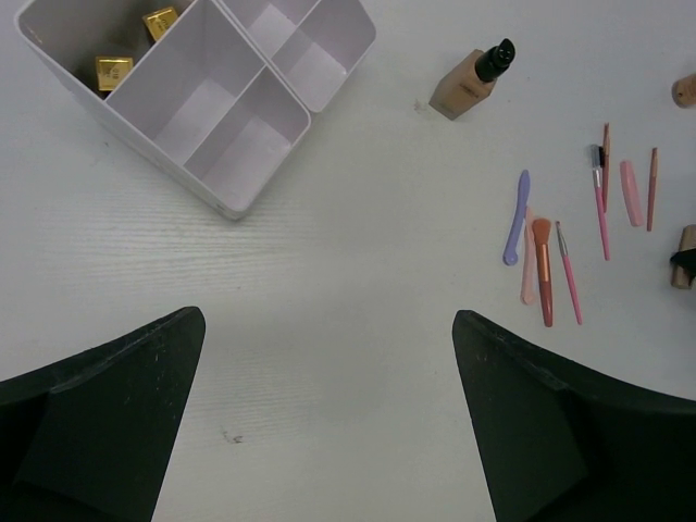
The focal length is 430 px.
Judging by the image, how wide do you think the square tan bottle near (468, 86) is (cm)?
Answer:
About 3.7 centimeters
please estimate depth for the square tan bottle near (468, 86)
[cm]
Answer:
About 37.4 centimeters
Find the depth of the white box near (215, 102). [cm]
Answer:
About 36.2 centimeters
